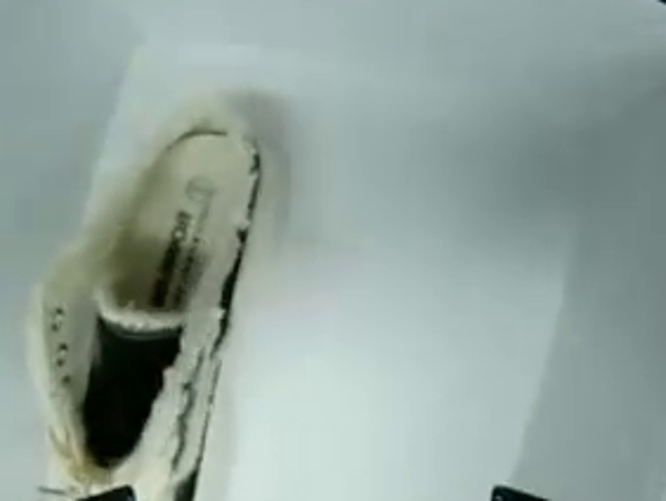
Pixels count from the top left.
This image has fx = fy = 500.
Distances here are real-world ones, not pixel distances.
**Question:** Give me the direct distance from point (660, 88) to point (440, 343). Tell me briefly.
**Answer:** ~18.1 cm

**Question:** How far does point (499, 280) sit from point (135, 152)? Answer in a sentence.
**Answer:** That's roughly 22.5 cm.

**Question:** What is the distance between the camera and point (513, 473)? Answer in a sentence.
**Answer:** It's 26.1 cm away.

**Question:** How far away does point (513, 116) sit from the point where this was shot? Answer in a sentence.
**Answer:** The depth is 27.7 cm.

